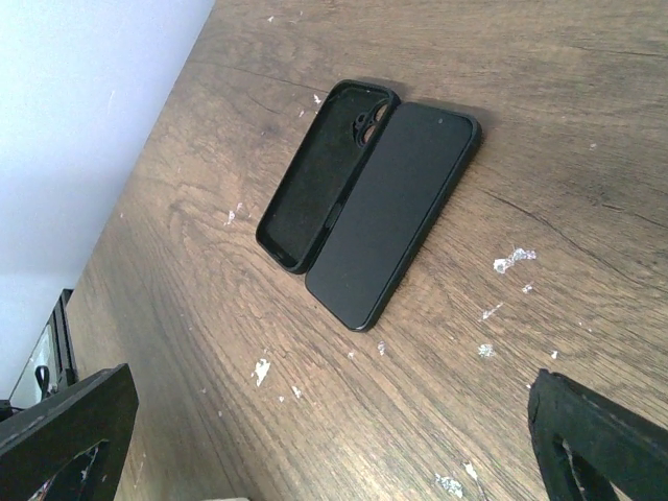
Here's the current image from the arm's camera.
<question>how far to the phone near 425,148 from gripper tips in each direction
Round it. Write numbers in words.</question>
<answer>Right: five centimetres; up: two centimetres; forward: eighteen centimetres</answer>
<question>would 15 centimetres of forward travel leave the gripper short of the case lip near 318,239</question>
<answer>Yes</answer>
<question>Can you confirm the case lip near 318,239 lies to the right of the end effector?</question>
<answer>No</answer>
